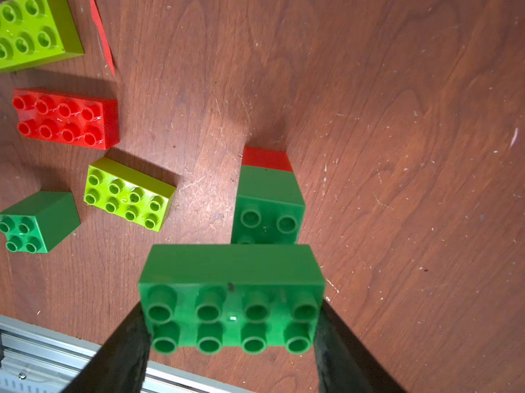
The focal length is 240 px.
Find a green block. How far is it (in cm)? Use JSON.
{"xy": [267, 196], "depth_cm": 10.9}
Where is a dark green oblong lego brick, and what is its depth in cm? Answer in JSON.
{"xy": [232, 270], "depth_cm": 8.2}
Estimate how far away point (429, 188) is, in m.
0.179
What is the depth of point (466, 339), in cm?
23.0
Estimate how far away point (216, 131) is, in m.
0.176
